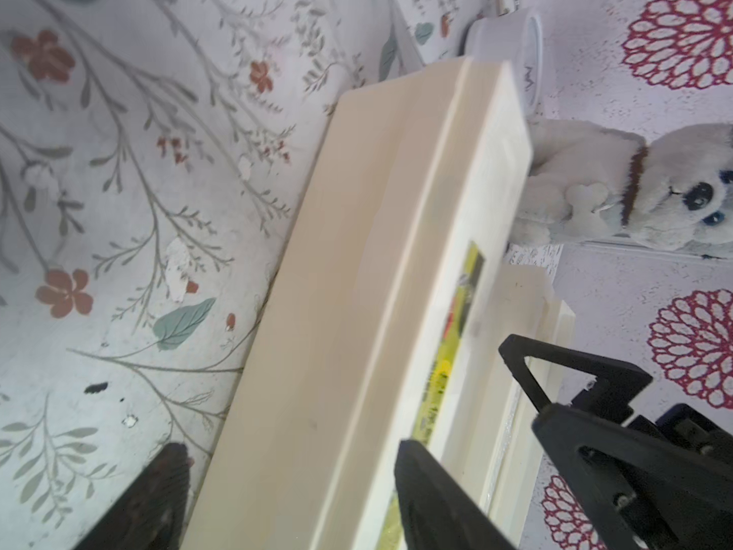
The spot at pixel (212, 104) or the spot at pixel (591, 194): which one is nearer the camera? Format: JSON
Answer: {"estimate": "spot at pixel (212, 104)"}
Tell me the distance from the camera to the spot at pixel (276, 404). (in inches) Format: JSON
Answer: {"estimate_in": 6}
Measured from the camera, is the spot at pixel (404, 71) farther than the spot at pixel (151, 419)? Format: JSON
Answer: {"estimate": true}
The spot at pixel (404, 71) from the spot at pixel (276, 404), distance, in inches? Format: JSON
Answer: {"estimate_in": 9}
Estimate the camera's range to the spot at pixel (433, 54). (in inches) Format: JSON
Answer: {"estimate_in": 11}
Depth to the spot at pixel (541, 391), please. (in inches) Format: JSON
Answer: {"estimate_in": 9}
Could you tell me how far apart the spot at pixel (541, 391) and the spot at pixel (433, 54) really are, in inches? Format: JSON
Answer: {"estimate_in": 9}
